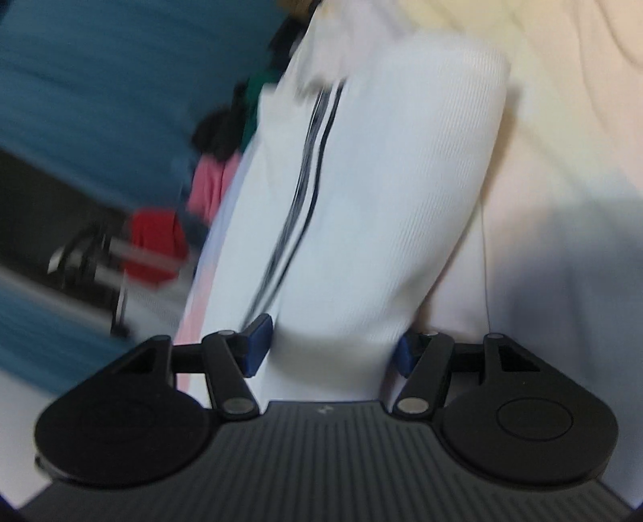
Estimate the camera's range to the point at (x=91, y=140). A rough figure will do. 1.00 metres, roughly.
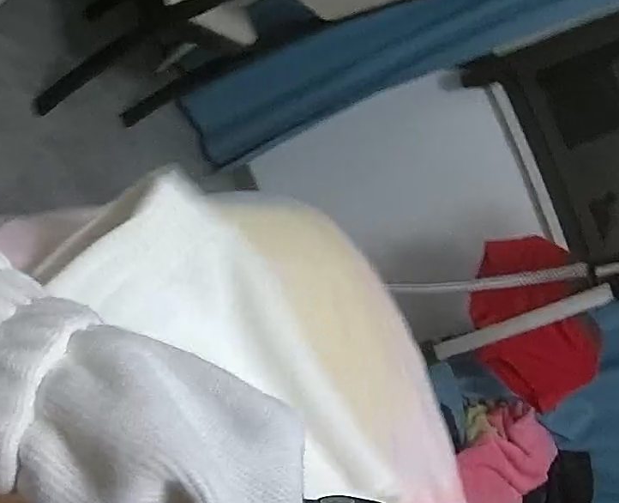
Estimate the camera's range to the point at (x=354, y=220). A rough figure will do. 2.02 metres, roughly.
